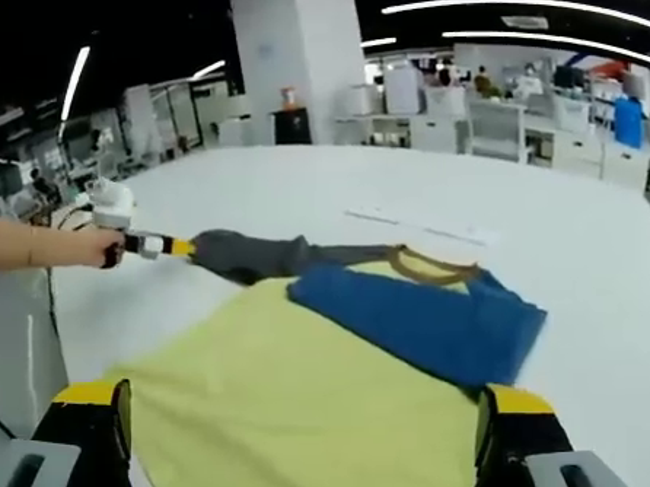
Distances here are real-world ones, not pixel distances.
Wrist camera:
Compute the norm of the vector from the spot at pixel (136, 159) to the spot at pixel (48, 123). ~1.90 metres
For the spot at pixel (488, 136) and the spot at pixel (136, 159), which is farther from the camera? the spot at pixel (136, 159)
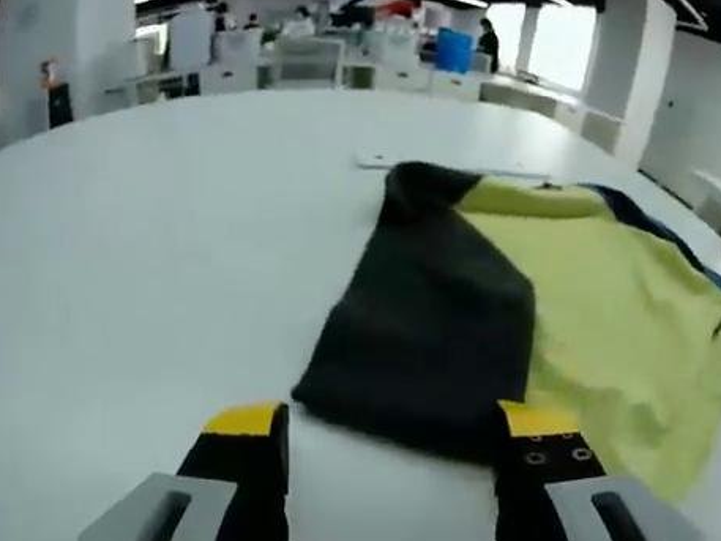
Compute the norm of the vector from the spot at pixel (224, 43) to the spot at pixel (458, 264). ~2.28 metres
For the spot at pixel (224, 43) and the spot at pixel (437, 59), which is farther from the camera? the spot at pixel (437, 59)
